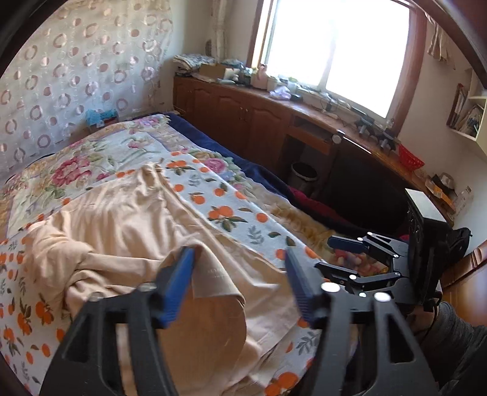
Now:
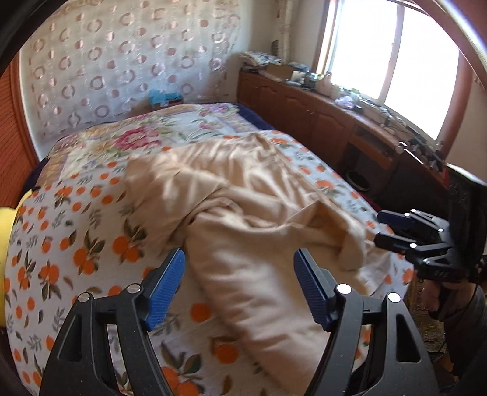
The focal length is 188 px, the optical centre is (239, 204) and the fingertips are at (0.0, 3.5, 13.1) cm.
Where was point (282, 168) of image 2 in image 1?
[163, 207]
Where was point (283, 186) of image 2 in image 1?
[158, 234]
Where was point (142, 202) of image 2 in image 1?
[34, 279]
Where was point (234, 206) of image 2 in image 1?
[94, 277]
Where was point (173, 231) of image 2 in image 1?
[61, 301]
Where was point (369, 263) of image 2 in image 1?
[270, 310]
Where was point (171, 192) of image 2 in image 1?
[48, 270]
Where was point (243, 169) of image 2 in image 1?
[115, 222]
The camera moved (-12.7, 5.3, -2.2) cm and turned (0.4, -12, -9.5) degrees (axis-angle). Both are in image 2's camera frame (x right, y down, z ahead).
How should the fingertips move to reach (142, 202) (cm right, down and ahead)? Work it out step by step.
In image 1: (34, 279)
Lens distortion: too large to triangulate
Depth by eye: about 17.7 cm
Right of the camera: about -10.0 cm
Down from the camera: about -0.3 cm
Offset = (right, down, depth) - fingertips = (-10.0, -0.3, 17.7) - (0.0, 3.5, 13.1) = (-10.0, -3.8, 4.6) cm
Would closing now pinch that exact spot? no
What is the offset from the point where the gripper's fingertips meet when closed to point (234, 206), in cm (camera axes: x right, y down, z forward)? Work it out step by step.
In image 1: (94, 277)
Lens distortion: too large to triangulate
Depth by eye: about 19.9 cm
Right of the camera = (x - centre x) * depth / focal length = (234 - 239) * 19.9 / 188 = -0.5 cm
Down from the camera = (y - centre y) * depth / focal length = (206 - 204) * 19.9 / 188 = 0.2 cm
Offset = (right, down, depth) - fingertips = (-0.5, 0.2, 19.9) - (0.0, 3.5, 13.1) = (-0.5, -3.3, 6.8) cm
Would closing now pinch that exact spot? no
